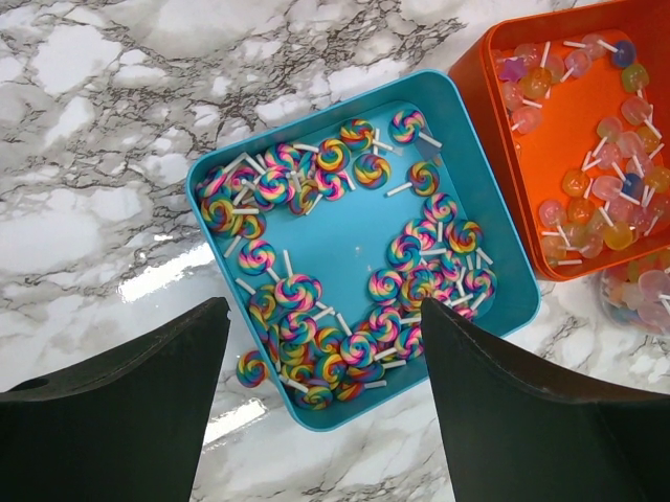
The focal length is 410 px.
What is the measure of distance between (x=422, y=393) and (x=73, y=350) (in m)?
0.25

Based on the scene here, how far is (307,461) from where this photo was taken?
0.992 feet

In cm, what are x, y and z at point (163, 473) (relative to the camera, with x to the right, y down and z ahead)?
(-4.2, 5.2, 9.7)

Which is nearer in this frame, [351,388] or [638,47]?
[351,388]

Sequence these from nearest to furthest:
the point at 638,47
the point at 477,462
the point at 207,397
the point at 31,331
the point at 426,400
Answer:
the point at 477,462, the point at 207,397, the point at 31,331, the point at 426,400, the point at 638,47

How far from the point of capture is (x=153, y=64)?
0.937ft

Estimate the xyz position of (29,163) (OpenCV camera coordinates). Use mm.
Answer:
(-206, -62, 271)

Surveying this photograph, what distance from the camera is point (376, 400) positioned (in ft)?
0.85

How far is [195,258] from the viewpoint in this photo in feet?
0.95

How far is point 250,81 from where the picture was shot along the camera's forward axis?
0.30m

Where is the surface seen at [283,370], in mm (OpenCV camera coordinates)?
(-39, 81, 290)

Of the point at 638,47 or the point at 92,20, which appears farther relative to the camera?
the point at 638,47

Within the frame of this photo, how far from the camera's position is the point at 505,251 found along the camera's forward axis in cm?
29.4

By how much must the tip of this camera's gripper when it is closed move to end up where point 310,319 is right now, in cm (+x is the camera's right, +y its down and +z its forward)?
(-1.3, 2.6, 14.0)

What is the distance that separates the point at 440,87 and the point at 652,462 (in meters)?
0.27

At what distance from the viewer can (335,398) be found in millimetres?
290

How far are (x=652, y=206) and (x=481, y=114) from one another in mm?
188

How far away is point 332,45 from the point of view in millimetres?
309

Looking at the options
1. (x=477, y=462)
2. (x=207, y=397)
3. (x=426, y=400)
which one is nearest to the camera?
(x=477, y=462)

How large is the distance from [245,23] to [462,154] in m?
0.18

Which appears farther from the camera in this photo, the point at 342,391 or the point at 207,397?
the point at 342,391

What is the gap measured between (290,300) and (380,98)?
0.505ft

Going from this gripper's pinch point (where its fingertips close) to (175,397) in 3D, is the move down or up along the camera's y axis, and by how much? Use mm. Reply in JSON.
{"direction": "down", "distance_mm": 17}

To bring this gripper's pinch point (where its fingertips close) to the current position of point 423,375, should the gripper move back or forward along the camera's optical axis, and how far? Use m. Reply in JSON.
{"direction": "forward", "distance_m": 0.113}

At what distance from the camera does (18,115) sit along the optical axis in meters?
0.27

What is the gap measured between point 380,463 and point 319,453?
49 millimetres

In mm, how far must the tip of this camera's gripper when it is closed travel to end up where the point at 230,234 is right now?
147
